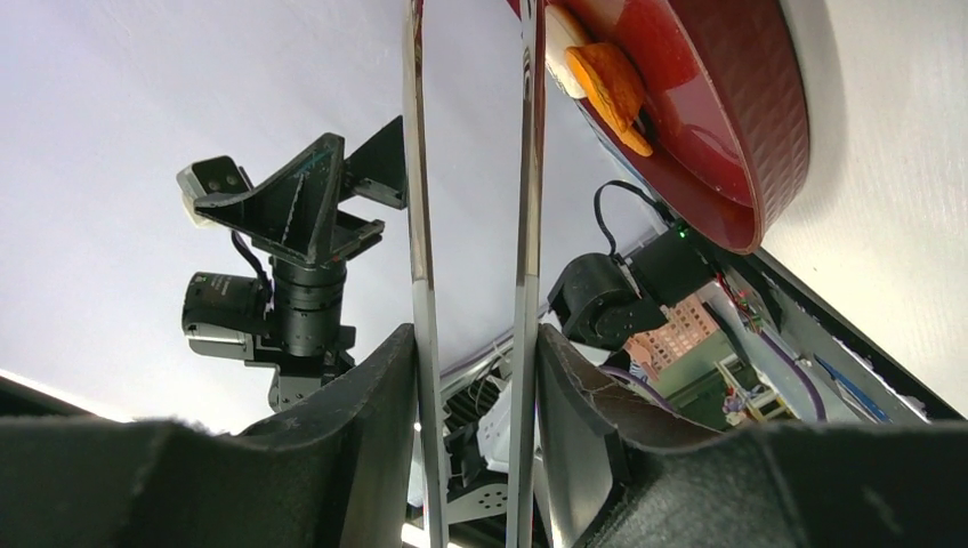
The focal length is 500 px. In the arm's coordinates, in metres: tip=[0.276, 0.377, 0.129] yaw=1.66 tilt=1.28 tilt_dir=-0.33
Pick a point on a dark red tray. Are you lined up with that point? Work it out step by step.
Dark red tray: at (707, 48)
Going straight down, the gripper lands at: (861, 73)
Gap right in the image ≈ -0.026 m
Gap up in the image ≈ -0.011 m (measured in the arm's xy plane; from this camera angle, the point appears above the landing spot)
Image right, in the arm's axes = (cos(yaw), sin(yaw)) = (cos(1.66), sin(1.66)) = (-0.089, 0.996)
Image up, in the arm's axes = (-sin(yaw), cos(yaw)) = (-0.996, -0.089)
Move = gap right * image right + gap up * image up = -0.026 * (-0.089, 0.996) + (-0.011) * (-0.996, -0.089) = (0.013, -0.025) m
New position = tip + move = (0.276, 0.377) + (0.013, -0.025) = (0.289, 0.352) m
Distance to move = sqrt(0.013^2 + (-0.025)^2) = 0.028 m
Lined up (within 0.02 m)? 0.028 >= 0.02, so no
